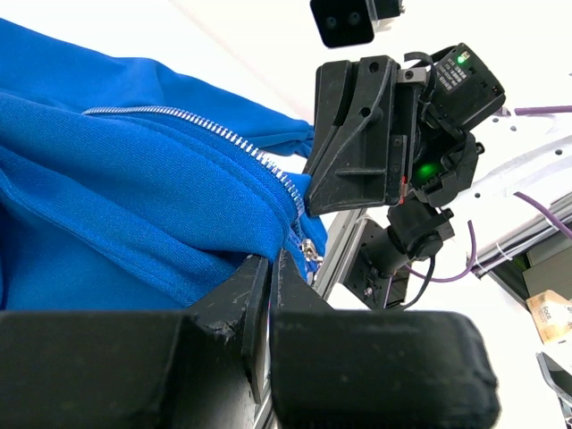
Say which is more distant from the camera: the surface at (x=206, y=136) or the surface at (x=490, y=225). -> The surface at (x=490, y=225) is the more distant one.
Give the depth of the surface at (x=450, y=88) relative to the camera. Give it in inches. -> About 11.3 inches.
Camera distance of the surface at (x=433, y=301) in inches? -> The surface at (x=433, y=301) sits about 24.3 inches away.
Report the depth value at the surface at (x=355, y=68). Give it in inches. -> I'd estimate 9.6 inches.
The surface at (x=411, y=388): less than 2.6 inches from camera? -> Yes.
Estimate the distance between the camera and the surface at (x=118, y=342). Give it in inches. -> It's roughly 1.3 inches from the lens.
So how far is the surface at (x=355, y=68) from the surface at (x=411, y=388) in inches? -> ~9.7 inches
